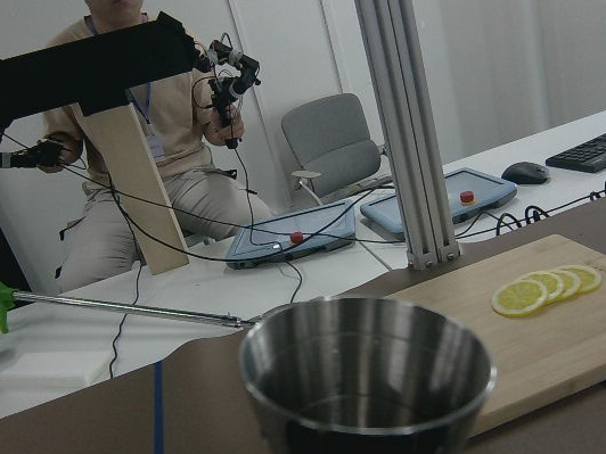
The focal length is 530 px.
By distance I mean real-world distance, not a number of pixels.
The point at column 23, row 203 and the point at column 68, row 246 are 3.4 ft apart.
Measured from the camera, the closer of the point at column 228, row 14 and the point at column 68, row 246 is the point at column 68, row 246.
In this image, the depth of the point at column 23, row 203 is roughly 7.7 ft.
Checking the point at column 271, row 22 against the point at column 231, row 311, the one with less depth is the point at column 231, row 311.
